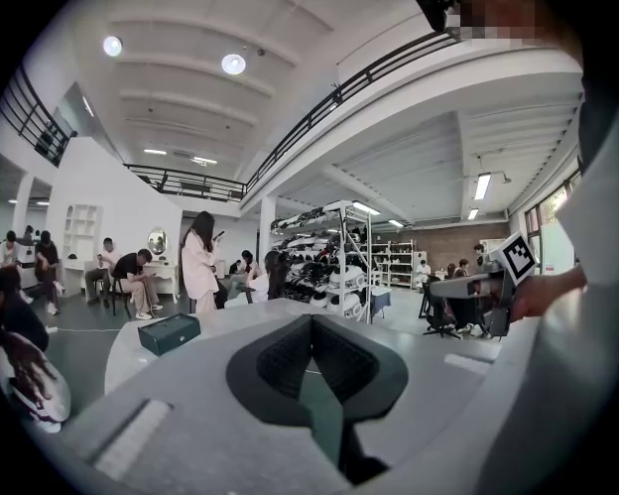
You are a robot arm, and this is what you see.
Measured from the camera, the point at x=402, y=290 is 17.7 ft away.
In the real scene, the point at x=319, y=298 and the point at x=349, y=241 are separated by 2.9 ft, point to point.
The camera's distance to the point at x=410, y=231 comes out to 18.3 ft.
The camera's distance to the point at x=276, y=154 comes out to 11.4 ft.
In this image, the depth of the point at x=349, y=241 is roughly 5.7 ft.
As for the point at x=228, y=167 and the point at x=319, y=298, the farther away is the point at x=228, y=167.
